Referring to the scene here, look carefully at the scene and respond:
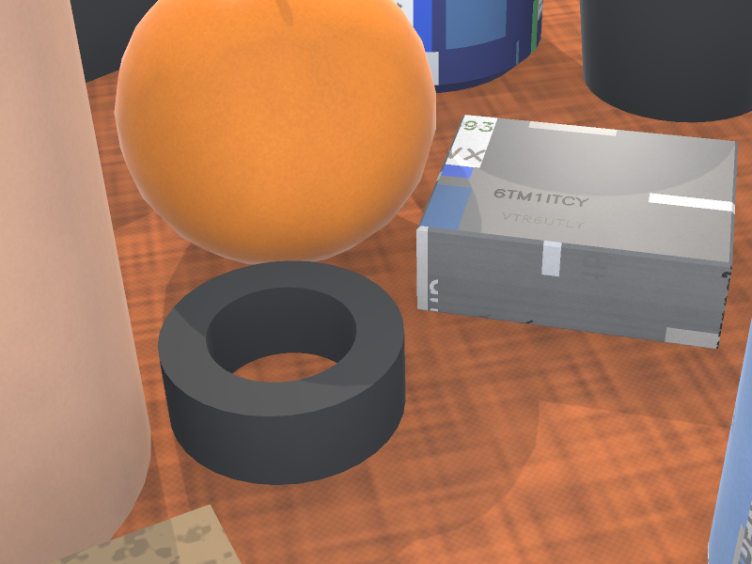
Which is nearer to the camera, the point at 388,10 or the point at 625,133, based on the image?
the point at 388,10

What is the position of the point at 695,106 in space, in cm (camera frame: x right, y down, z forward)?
(9.3, -5.1, 36.4)

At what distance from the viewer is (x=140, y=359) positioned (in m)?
0.29

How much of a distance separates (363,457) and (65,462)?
0.06 metres

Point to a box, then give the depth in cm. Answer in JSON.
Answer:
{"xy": [582, 229], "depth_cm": 28.2}

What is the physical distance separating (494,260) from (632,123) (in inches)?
4.16

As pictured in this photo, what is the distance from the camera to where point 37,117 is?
0.19 metres

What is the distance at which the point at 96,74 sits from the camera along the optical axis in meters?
0.40

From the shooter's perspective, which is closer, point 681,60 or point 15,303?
point 15,303

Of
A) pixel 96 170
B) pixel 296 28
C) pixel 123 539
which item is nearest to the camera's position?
pixel 123 539

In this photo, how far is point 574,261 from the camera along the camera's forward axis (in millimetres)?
279

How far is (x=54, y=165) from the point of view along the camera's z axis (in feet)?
0.66

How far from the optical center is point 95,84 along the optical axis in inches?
15.70

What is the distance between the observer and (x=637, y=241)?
10.93 inches

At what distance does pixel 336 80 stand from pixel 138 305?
0.255 ft

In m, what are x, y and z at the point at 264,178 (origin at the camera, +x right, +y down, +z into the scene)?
(-0.024, -0.023, 0.273)

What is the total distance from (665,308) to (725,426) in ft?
0.10

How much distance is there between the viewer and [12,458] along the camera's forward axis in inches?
8.39
